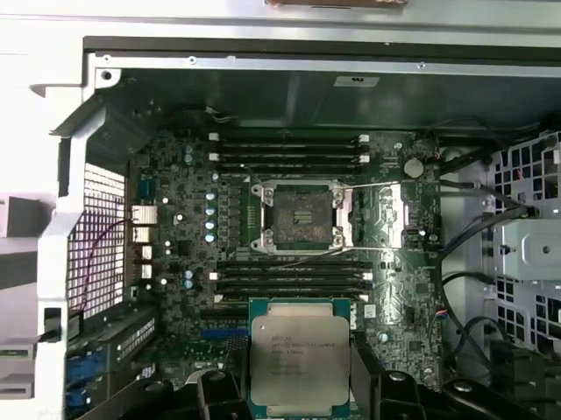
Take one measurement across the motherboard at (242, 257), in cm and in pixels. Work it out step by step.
Real span ≈ 29.5 cm
Edge pixels: (135, 256), (433, 259)
Span in the image = √((433 - 135)² + (259 - 256)²) = 298 px
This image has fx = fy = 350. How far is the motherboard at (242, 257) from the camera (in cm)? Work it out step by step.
Depth = focal length · real span / span in the image = 350 · 29.5 / 298 = 34.6 cm
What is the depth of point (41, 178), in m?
0.365
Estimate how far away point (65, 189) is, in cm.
21.3
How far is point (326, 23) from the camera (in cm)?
38.7
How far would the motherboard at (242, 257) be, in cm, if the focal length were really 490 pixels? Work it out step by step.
Depth = focal length · real span / span in the image = 490 · 29.5 / 298 = 48.5 cm
